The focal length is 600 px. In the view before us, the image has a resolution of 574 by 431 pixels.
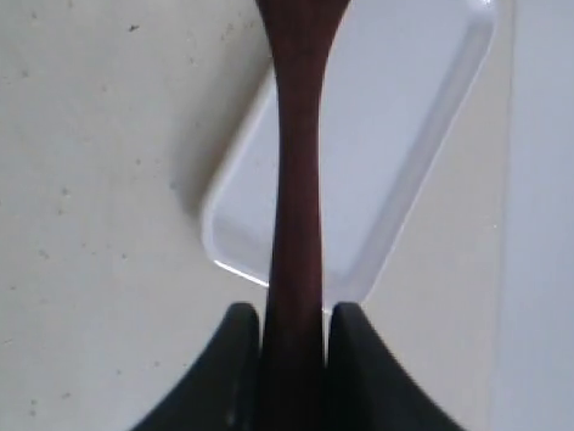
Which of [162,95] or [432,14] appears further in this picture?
[432,14]

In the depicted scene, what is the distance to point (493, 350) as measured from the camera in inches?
28.27

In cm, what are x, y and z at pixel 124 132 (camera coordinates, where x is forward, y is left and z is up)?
(25.6, 6.9, 3.6)

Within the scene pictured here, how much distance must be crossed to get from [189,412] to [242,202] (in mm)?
243

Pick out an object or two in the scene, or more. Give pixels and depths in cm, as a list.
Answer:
- wooden spoon (297,201): 10.9 cm
- tray (409,91): 40.8 cm

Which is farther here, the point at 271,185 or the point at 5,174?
the point at 271,185

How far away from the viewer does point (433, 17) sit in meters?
0.403

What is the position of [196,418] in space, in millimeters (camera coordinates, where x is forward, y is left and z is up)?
(78, 11, -26)

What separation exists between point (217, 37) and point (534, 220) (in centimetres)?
43.1

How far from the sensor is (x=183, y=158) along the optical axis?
0.930 feet

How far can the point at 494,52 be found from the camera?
1.590ft

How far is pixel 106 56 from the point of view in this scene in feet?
0.787

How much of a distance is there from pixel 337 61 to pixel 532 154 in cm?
29.3

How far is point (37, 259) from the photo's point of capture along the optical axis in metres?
0.246

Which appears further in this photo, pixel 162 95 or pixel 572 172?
pixel 572 172

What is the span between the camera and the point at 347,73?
35.2 centimetres

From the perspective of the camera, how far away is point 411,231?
0.476m
